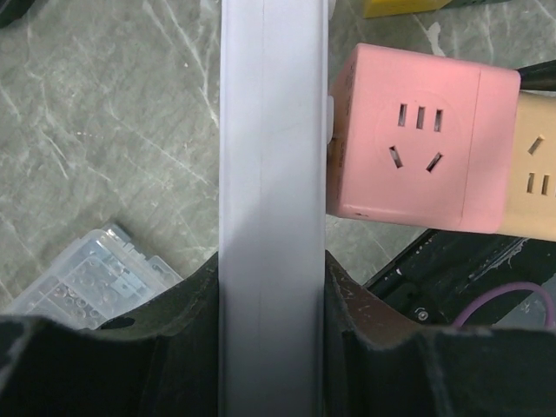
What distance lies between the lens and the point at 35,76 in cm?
29.2

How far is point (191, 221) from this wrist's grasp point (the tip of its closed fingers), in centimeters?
19.4

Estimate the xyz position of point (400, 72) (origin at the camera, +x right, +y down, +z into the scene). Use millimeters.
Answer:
(41, -45, 122)

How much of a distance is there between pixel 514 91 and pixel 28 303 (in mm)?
347

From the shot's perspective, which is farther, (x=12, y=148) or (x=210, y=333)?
(x=12, y=148)

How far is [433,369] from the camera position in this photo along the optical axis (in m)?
0.034

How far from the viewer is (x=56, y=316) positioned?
0.997 feet

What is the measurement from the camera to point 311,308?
0.102 meters

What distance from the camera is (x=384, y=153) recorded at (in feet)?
0.401

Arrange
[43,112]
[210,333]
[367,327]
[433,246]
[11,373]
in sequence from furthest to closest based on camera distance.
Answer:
1. [433,246]
2. [43,112]
3. [210,333]
4. [367,327]
5. [11,373]

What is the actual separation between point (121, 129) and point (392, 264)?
0.262 meters

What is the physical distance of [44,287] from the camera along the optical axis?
296 millimetres

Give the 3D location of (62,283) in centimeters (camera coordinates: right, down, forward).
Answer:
(-16.7, 5.8, 29.5)

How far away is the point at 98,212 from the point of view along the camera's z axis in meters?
0.323

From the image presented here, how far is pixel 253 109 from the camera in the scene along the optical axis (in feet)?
0.332

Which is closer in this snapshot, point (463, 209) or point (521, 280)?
point (463, 209)

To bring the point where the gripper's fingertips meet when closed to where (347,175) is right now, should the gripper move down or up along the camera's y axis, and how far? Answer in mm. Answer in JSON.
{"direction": "up", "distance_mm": 29}

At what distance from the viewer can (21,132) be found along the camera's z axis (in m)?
0.302

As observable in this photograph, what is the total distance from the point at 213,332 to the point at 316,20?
3.48 inches

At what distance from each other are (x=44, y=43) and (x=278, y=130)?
273mm

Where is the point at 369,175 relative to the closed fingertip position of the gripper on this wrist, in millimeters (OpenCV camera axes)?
(30, -29, -27)

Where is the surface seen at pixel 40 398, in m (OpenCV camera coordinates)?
(-0.025, 0.020, 0.039)

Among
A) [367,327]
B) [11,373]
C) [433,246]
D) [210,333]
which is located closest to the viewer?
[11,373]

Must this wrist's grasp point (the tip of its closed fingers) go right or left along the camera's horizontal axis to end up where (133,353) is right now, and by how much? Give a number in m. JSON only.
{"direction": "left", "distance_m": 0.021}

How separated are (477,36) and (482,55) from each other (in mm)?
16

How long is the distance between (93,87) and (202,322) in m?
0.269

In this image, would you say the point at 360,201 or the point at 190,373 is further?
the point at 360,201
